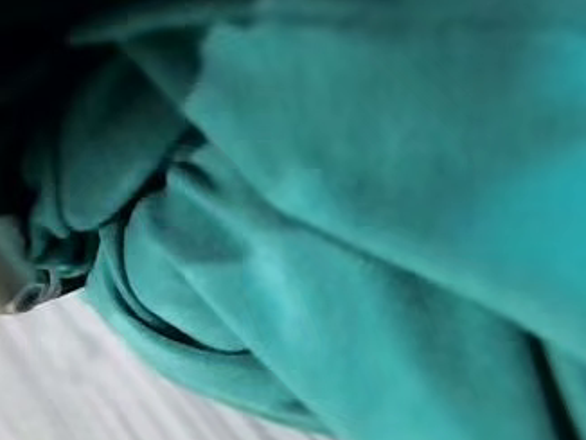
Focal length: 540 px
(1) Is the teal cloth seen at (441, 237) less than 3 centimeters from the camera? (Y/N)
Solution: N
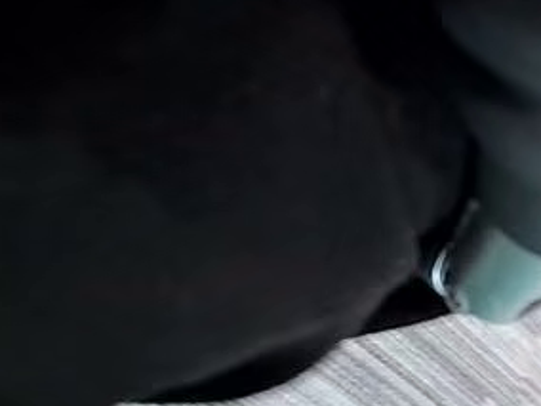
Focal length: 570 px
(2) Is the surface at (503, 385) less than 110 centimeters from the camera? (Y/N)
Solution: Y
